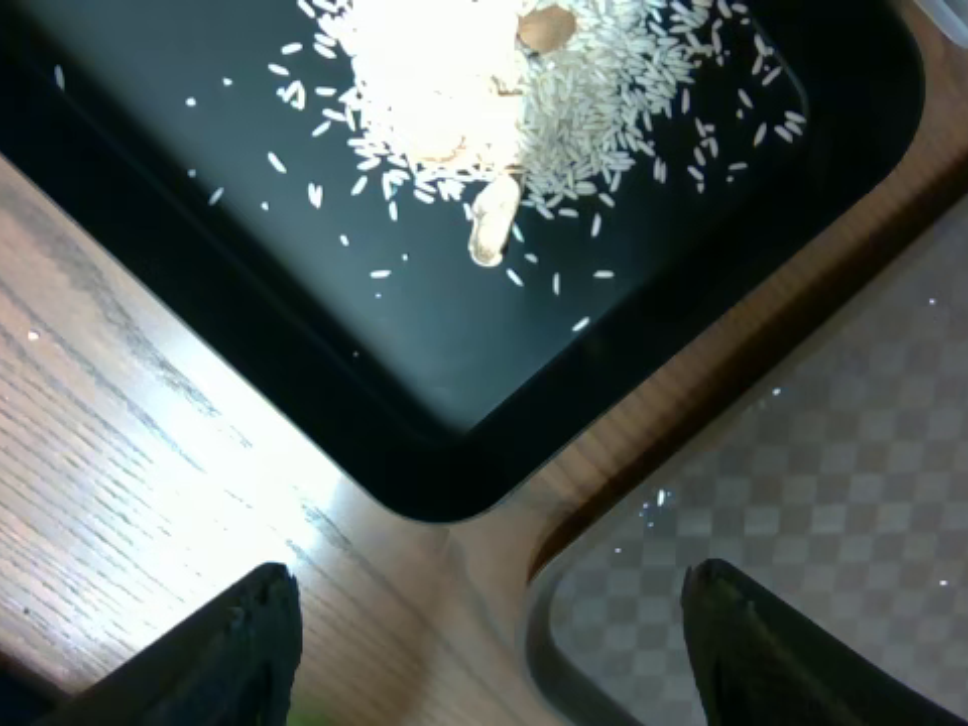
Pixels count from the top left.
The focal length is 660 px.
Input: Which way is the black tray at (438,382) from the gripper, left or right?
Output: left
Input: Looking at this photo, what's the depth of the black tray, in m? Round it.
Output: 0.22 meters
